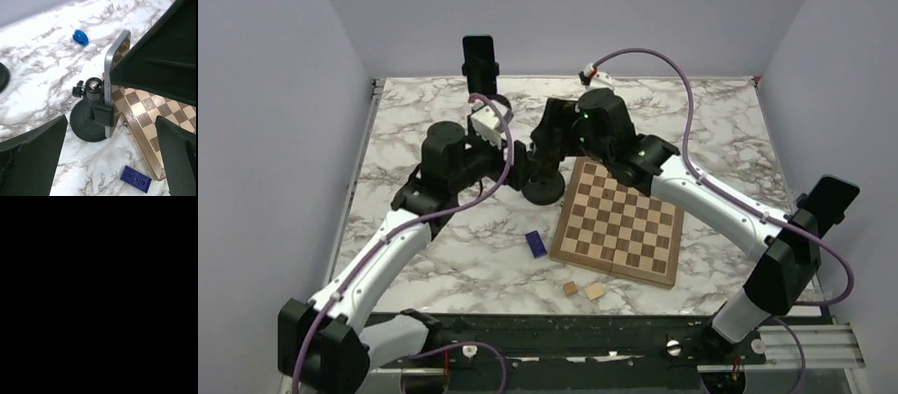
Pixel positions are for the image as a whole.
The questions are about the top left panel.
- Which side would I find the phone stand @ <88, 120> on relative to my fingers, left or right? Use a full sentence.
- Relative to the end effector, the phone stand @ <88, 120> falls on the left.
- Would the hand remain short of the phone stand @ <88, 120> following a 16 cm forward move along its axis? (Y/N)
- N
